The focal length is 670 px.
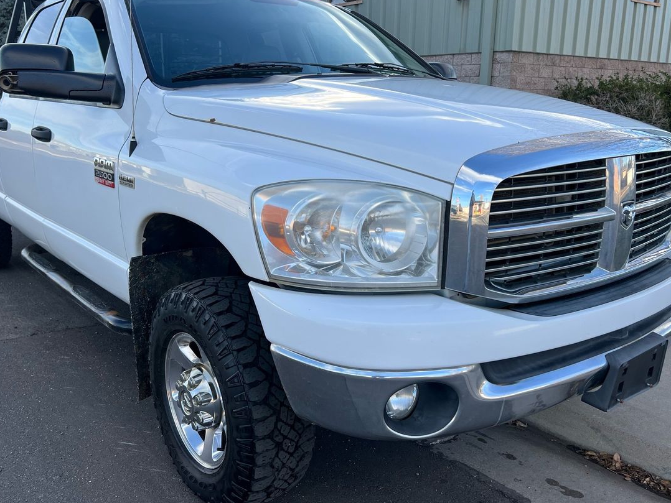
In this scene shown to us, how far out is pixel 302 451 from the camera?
2.35 m

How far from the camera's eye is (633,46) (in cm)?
1147

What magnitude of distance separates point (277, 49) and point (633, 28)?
1000 centimetres

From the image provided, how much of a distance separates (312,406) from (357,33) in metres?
2.52

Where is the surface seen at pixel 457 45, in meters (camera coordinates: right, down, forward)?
(1.81, -3.06, 9.99)

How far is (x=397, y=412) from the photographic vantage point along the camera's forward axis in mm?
2025

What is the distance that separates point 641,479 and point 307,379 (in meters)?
1.74

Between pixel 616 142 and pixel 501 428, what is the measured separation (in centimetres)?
161

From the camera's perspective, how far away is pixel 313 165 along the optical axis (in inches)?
82.9

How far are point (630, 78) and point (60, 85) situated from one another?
925 centimetres

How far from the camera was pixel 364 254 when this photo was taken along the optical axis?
1.98 meters

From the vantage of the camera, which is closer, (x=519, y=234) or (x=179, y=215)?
(x=519, y=234)

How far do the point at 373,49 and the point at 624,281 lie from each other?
195cm

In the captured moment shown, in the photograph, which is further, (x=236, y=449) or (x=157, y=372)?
(x=157, y=372)

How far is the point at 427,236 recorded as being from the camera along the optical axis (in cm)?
197

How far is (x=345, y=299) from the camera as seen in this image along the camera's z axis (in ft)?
6.40

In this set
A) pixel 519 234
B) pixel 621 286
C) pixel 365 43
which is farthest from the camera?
pixel 365 43

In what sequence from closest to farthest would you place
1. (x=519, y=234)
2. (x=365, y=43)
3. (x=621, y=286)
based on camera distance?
1. (x=519, y=234)
2. (x=621, y=286)
3. (x=365, y=43)

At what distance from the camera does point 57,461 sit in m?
2.85

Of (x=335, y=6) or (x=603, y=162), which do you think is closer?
(x=603, y=162)

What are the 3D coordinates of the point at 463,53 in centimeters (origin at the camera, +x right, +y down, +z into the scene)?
(189, -294, 994)

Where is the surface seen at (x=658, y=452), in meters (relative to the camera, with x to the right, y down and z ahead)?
(1.40, 0.87, 2.96)

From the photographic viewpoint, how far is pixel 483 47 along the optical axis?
31.6 ft
